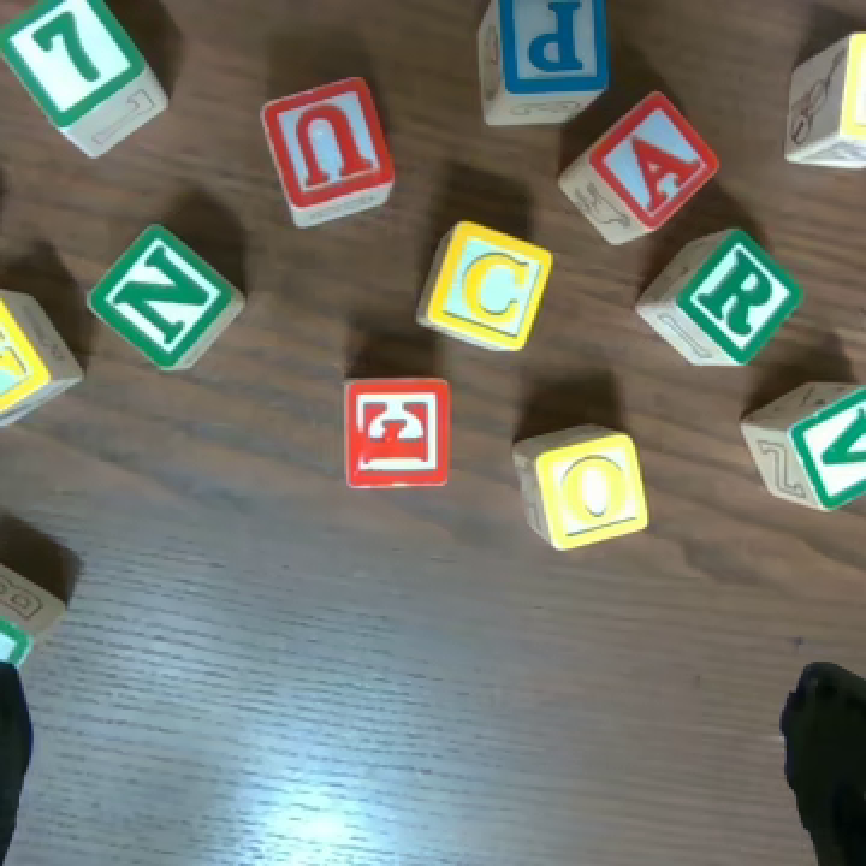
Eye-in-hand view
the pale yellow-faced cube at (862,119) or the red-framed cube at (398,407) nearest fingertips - the red-framed cube
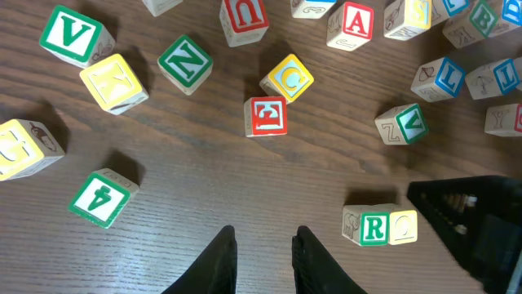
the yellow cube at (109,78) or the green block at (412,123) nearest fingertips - the yellow cube
